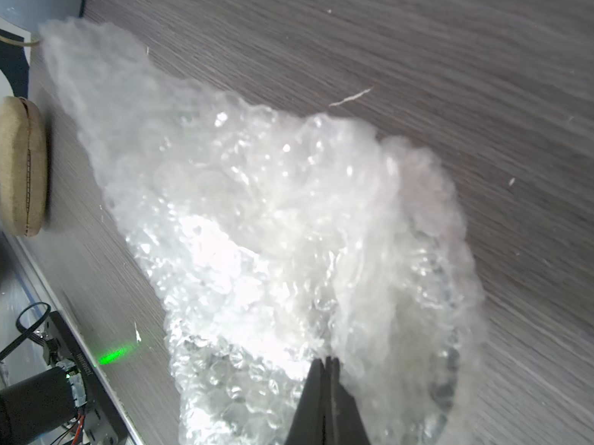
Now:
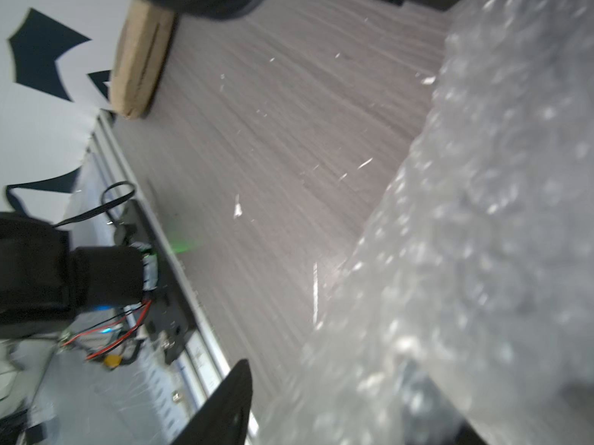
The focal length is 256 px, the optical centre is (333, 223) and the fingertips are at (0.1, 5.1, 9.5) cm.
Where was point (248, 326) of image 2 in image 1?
[164, 437]
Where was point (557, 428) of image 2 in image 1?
out of view
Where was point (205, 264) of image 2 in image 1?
[124, 379]
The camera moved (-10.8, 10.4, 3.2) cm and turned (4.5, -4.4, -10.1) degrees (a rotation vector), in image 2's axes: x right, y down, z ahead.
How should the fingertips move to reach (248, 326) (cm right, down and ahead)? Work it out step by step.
In image 1: (164, 437)
Lens distortion: small
Without the rotation = (164, 437) rotated by (-4.5, 4.4, 10.1) degrees = (145, 428)
Parallax in x = 145 − 248 = -103 px
Pixels from centre = 145 − 333 = -188 px
Depth = (focal length × move right − pixels from centre × move ahead) / parallax = (256 × (-10.8) − (-188) × 3.2) / (-103) = (-2764.8 − (-601.6)) / (-103) = -2163.2 / (-103) = 21.0 cm
Right of the camera ≈ -7.0 cm
Down from the camera ≈ 7.9 cm
From the fingertips = (right, down, depth) − fingertips = (-7.0, 7.9, 21.0) − (0.1, 5.1, 9.5) = (-7.1, 2.8, 11.5) cm
Between the fingers? no
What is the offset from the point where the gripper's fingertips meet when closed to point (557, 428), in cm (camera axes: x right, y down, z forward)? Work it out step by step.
In image 1: out of view, so can't triangulate
Depth ≈ 11.2 cm
Right of the camera ≈ 9.8 cm
Down from the camera ≈ 8.4 cm
From the fingertips = (right, down, depth) − fingertips = (9.8, 8.4, 11.2) − (0.1, 5.1, 9.5) = (9.7, 3.3, 1.7) cm
Between the fingers? no
